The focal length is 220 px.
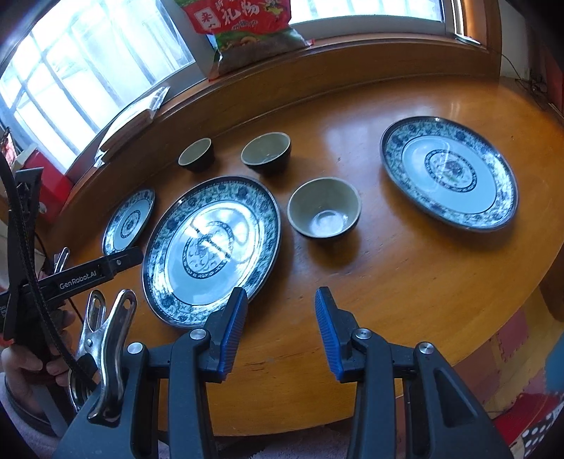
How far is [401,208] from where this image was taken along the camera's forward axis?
17.2cm

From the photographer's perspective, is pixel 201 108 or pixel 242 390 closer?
pixel 242 390

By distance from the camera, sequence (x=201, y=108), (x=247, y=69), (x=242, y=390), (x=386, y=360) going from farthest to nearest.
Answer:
(x=201, y=108)
(x=247, y=69)
(x=242, y=390)
(x=386, y=360)

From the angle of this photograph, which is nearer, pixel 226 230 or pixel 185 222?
pixel 226 230

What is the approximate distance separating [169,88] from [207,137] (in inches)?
6.07

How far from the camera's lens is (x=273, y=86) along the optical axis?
27.8cm

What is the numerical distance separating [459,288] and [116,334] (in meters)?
0.21

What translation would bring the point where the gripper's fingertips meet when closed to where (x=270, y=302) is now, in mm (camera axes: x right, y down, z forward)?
(-11, 15, 40)

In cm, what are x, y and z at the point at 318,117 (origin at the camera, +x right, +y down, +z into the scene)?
(5.1, -16.9, 27.1)

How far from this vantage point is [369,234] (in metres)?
0.17

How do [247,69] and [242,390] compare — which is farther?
[247,69]

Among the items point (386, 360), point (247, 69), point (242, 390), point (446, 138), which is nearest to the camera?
point (386, 360)

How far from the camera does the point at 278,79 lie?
0.27 meters

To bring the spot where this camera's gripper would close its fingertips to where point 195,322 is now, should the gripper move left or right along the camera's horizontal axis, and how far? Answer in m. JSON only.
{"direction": "left", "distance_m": 0.074}

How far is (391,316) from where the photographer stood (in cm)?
13.5

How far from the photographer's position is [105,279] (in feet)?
0.39

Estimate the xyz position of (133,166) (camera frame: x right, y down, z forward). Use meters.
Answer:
(-0.267, -0.128, 0.309)

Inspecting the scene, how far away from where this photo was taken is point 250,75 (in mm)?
255

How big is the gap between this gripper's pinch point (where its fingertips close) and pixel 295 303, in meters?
0.04

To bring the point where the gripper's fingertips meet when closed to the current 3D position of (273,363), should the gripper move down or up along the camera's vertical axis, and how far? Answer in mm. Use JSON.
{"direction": "down", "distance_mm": 58}

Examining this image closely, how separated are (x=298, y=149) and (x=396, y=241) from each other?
159 mm

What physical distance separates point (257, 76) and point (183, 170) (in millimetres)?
186

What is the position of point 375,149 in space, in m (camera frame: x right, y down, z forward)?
(0.103, -0.097, 0.212)

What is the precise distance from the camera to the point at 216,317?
89mm

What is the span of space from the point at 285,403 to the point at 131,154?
40.8 centimetres

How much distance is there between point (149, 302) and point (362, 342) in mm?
198

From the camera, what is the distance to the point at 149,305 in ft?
0.58
